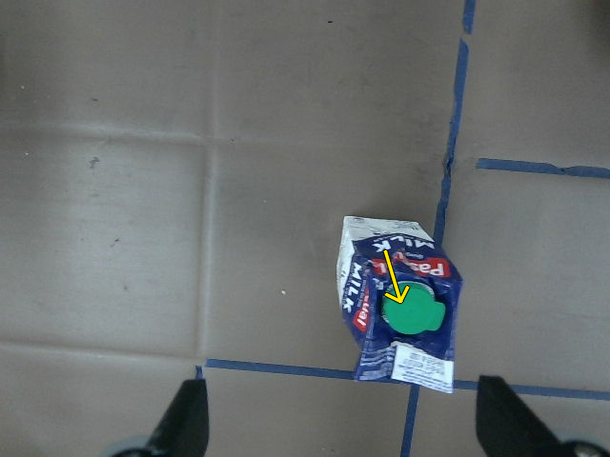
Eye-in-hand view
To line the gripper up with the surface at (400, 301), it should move 4.5 centimetres to the right and 0.3 centimetres up.
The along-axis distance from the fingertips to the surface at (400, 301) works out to 11.2 centimetres.
